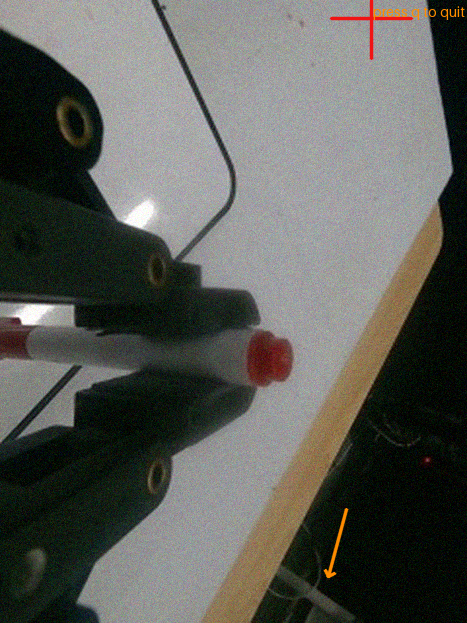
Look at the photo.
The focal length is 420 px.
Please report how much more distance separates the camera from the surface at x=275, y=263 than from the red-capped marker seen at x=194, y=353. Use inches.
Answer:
6.9
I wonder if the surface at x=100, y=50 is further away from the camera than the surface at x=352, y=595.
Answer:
No.
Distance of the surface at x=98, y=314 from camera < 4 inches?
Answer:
Yes.
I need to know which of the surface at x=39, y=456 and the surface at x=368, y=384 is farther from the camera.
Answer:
surface at x=368, y=384
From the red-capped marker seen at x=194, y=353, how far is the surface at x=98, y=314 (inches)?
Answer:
0.9
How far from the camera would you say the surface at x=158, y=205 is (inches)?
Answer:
7.7
